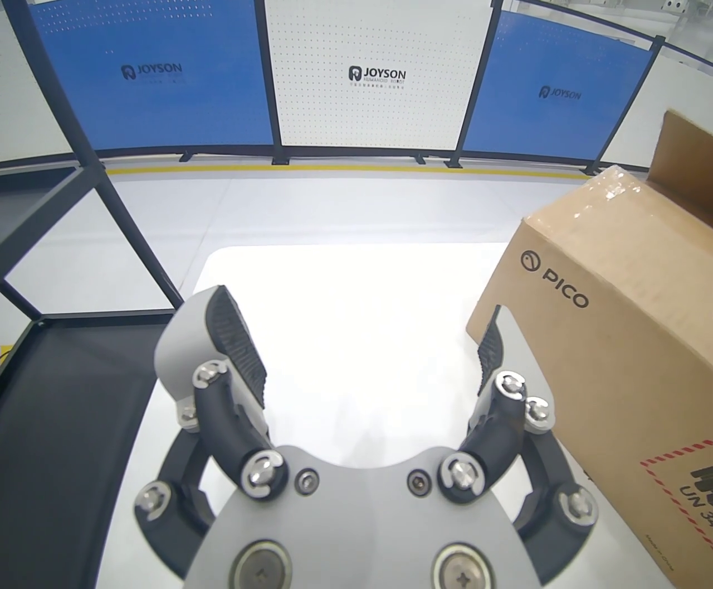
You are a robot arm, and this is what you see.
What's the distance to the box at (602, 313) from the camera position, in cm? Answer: About 17.6 centimeters from the camera.
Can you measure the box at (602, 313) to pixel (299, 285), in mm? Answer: My estimate is 325 millimeters.
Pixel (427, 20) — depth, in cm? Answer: Estimated at 163.2 centimeters.
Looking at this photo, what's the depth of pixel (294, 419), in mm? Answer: The depth is 259 millimeters.
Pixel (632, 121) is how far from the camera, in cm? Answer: I'd estimate 221.2 centimeters.
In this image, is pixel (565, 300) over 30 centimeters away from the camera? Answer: no
